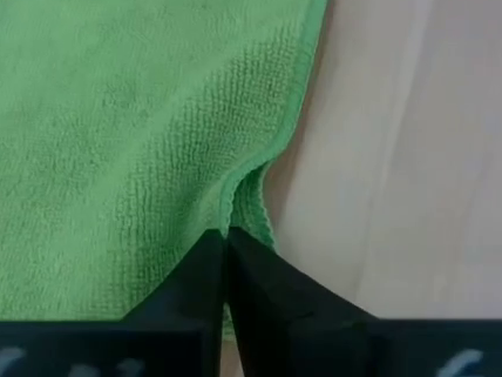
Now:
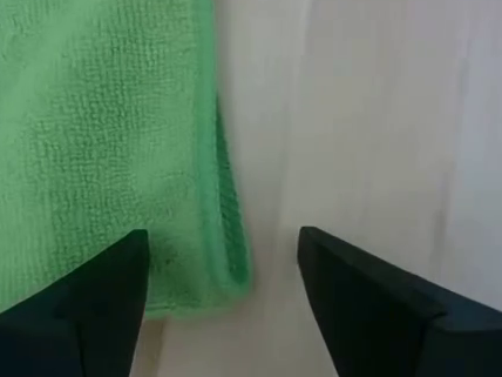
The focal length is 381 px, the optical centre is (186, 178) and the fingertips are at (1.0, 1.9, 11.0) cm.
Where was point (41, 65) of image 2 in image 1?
[157, 130]
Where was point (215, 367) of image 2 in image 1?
out of view
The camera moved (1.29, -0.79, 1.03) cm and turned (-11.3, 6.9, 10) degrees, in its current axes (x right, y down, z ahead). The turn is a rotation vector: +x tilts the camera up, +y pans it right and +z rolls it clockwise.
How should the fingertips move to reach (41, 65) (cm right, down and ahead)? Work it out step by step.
Match in image 1: (157, 130)
Lens distortion: small
Without the rotation = (157, 130) rotated by (11.3, -6.9, -10) degrees = (93, 60)
Disparity in x = 93 - 41 = 52 px
Pixels from centre = 93 - 186 = -93 px
Depth = (focal length · move right - pixels from centre · move ahead) / disparity = (381 · 1.29 - (-93) · 1.03) / 52 = (491.49 - (-95.79)) / 52 = 587.28 / 52 = 11.3 cm
Right of the camera = (x - centre x) · depth / focal length = (41 - 186) · 11.3 / 381 = -4.3 cm
Down from the camera = (y - centre y) · depth / focal length = (65 - 178) · 11.3 / 381 = -3.4 cm
Offset = (right, down, depth) - fingertips = (-4.3, -3.4, 11.3) - (1.0, 1.9, 11.0) = (-5.3, -5.3, 0.3) cm
If I closed now, would that point be between the fingertips? no
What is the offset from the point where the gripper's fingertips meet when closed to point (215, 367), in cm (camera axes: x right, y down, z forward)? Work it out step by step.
Match in image 1: out of view, so can't triangulate
Depth by eye ≈ 10.9 cm
Right of the camera = (x - centre x) · depth / focal length = (215 - 186) · 10.9 / 381 = 0.8 cm
Down from the camera = (y - centre y) · depth / focal length = (367 - 178) · 10.9 / 381 = 5.4 cm
Offset = (right, down, depth) - fingertips = (0.8, 5.4, 10.9) - (1.0, 1.9, 11.0) = (-0.2, 3.5, -0.1) cm
If I closed now, would that point be between the fingertips? no
